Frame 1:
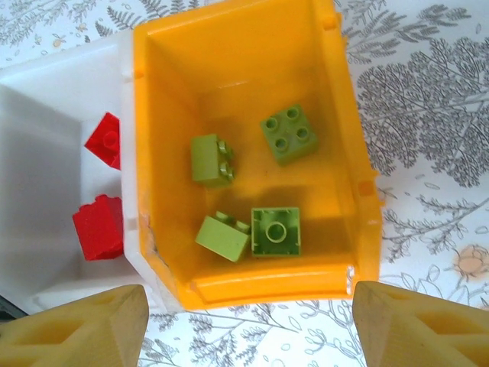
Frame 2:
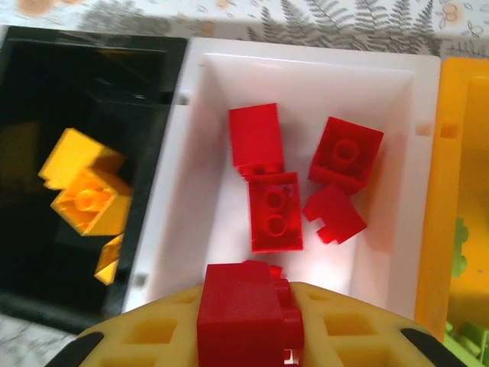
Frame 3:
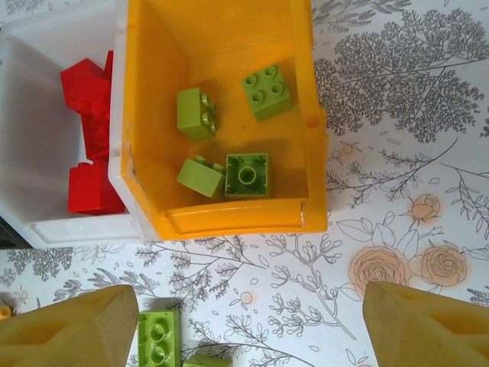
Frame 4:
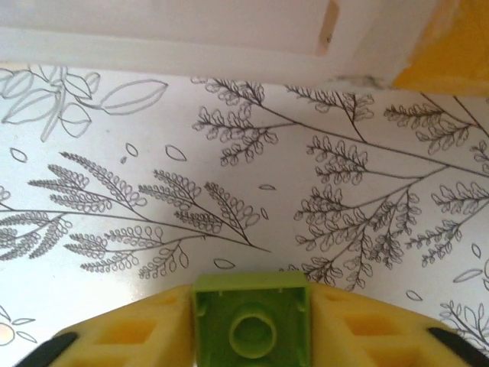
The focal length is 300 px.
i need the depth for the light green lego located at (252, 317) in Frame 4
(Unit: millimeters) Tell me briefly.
Somewhere near 82 mm.
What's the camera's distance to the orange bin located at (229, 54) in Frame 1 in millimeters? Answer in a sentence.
The orange bin located at (229, 54) in Frame 1 sits about 205 mm away.
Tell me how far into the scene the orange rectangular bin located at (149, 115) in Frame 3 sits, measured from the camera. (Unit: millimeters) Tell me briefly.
Roughly 203 mm from the viewpoint.
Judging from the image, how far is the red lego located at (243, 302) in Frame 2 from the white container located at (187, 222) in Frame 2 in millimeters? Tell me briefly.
Best guess: 101 mm.
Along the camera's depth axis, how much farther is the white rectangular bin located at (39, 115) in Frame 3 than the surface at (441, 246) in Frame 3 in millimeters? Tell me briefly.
The gap is 56 mm.
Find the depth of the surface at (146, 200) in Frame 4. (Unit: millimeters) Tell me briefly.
I'd say 91 mm.
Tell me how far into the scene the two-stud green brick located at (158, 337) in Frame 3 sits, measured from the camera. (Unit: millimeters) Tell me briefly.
It's roughly 231 mm from the lens.
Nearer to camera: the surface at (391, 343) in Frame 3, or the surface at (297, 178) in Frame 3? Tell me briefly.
The surface at (391, 343) in Frame 3.
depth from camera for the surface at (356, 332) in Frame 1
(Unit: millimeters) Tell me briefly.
It's roughly 195 mm from the lens.
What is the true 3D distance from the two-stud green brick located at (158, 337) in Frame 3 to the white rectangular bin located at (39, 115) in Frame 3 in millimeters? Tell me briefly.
That's roughly 212 mm.
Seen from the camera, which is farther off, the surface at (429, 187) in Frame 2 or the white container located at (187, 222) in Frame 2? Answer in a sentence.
It would be the white container located at (187, 222) in Frame 2.
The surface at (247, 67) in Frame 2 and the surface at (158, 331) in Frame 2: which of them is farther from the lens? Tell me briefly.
The farther one is the surface at (247, 67) in Frame 2.
